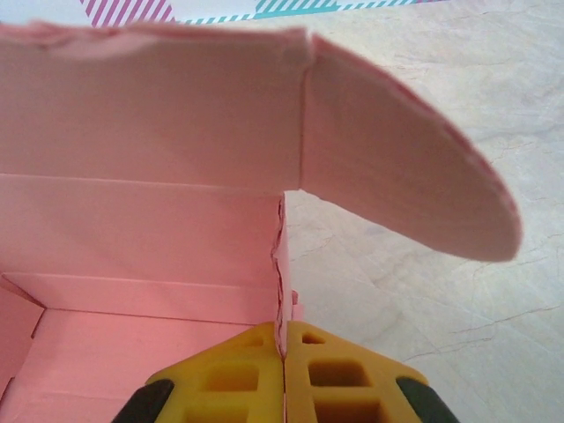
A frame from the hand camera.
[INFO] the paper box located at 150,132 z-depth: 7.3 cm
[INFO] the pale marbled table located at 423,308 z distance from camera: 19.1 cm
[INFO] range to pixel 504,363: 17.5 cm
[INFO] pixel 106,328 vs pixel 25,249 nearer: pixel 25,249
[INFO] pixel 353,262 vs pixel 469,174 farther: pixel 353,262
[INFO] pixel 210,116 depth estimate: 6.7 cm
